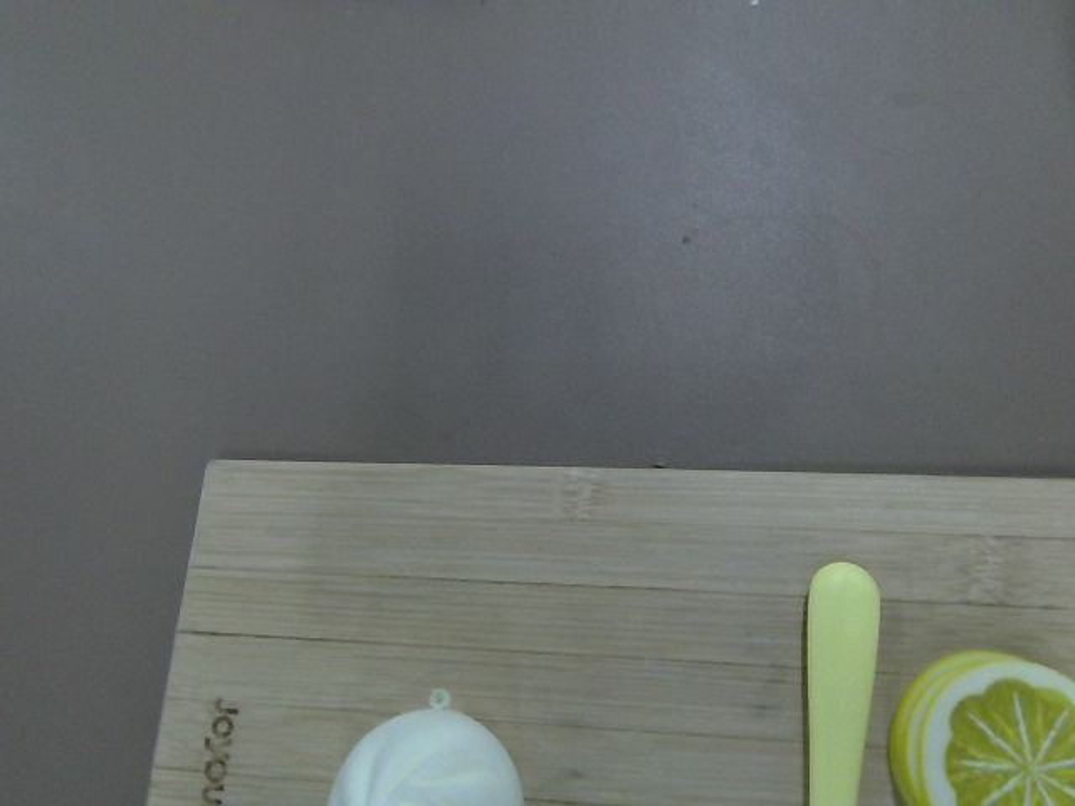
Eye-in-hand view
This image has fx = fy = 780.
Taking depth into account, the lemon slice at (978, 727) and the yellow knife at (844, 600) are 50mm apart.
